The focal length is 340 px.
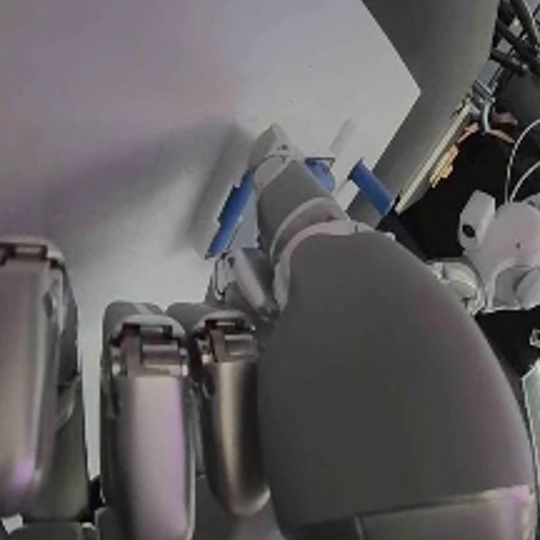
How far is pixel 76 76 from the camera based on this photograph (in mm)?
70

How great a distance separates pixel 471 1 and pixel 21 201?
1.315ft

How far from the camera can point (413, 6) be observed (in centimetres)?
19.1

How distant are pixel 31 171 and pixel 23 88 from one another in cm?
2.0

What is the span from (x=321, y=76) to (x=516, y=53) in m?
0.855

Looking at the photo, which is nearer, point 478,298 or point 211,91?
point 211,91

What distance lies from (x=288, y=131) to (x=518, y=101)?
1.630m

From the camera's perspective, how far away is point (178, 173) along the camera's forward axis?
12.6 cm

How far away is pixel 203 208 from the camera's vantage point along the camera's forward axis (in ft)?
0.511

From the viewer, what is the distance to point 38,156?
0.075 m

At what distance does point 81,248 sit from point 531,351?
314.2 centimetres

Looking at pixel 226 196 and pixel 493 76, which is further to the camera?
pixel 493 76

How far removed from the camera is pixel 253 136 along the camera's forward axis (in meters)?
0.148

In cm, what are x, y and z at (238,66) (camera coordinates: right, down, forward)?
(-1.1, -5.9, 11.3)

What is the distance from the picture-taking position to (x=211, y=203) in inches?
6.17

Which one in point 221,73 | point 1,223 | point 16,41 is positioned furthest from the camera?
point 221,73

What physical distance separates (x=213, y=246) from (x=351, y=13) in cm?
11.2

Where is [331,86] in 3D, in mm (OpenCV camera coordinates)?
(34, -80, 171)

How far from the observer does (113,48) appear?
7.4cm

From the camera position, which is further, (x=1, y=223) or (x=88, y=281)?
(x=88, y=281)

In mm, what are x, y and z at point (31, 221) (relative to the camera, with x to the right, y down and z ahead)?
(-71, -12, 84)

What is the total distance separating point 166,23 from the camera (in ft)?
0.263

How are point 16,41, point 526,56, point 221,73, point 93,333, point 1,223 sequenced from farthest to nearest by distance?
point 526,56
point 93,333
point 221,73
point 1,223
point 16,41
